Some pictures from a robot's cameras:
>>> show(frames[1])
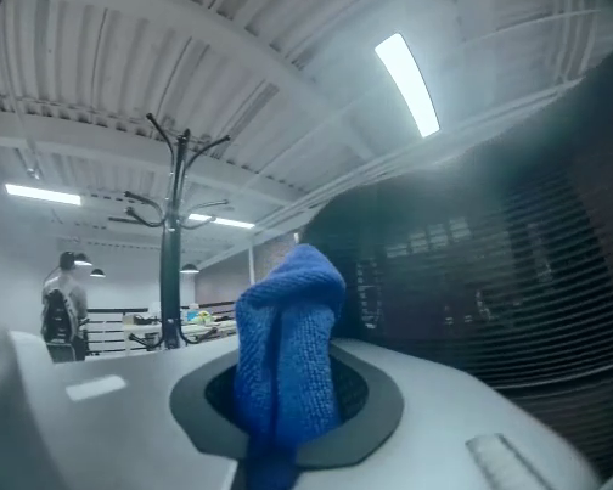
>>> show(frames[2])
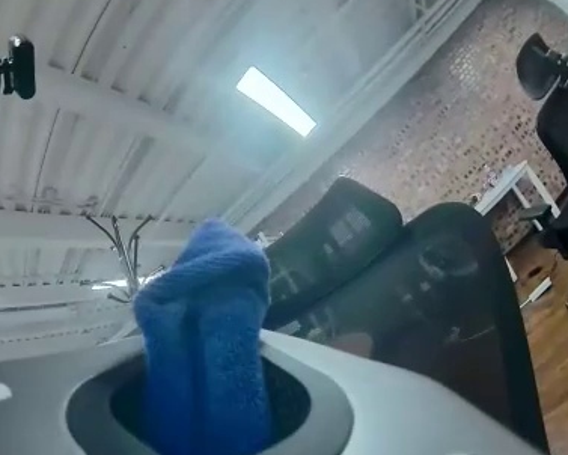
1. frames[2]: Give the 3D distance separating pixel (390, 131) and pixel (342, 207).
about 2.85 metres
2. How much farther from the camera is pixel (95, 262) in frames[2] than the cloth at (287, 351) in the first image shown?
2.69 metres
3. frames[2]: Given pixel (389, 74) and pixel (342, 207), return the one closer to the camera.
pixel (342, 207)
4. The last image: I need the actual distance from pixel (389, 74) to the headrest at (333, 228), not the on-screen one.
about 3.05 metres
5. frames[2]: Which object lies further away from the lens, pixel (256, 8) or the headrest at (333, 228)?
pixel (256, 8)
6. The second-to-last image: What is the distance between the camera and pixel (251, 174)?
about 2.69 metres
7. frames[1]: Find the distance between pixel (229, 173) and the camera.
about 2.40 metres
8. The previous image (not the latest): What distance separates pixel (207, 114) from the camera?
about 1.55 metres
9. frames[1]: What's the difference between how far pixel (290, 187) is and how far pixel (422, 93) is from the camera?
about 2.32 metres
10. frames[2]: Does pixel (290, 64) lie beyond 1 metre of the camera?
yes
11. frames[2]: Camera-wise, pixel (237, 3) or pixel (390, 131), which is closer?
pixel (237, 3)
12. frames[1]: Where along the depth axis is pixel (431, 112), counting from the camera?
about 1.22 metres
